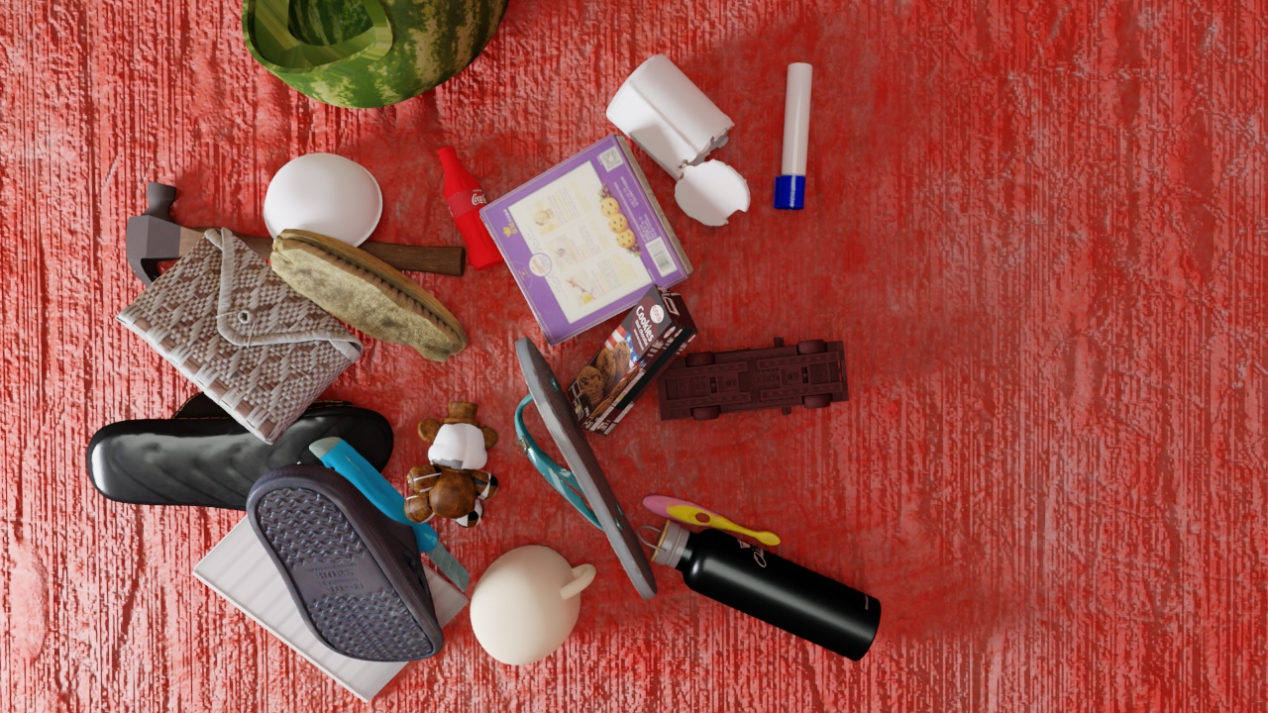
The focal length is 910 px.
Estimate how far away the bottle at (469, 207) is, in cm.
86.2
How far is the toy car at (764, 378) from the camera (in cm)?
84.1
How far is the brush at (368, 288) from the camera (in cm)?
83.9
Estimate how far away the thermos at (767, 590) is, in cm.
84.5
